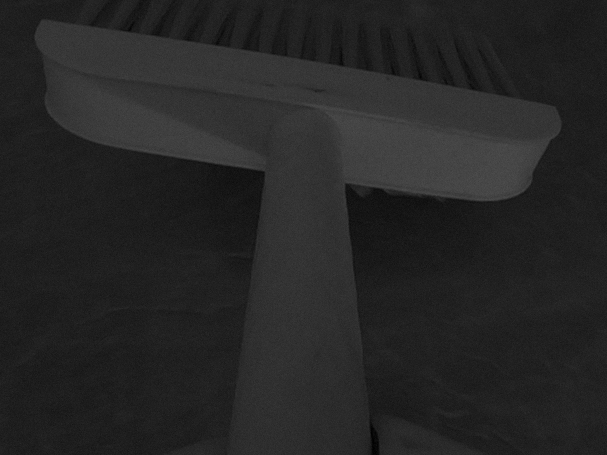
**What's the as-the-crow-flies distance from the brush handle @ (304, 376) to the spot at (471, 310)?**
About 142 millimeters

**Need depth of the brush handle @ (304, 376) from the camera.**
About 81 millimeters

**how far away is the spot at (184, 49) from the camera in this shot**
About 152 millimeters

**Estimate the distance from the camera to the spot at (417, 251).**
About 217 millimeters

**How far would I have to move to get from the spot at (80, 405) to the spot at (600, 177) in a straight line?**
About 231 millimeters

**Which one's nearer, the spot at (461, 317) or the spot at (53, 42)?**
The spot at (53, 42)

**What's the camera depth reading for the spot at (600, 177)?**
About 217 millimeters

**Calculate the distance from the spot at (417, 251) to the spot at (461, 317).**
About 31 millimeters

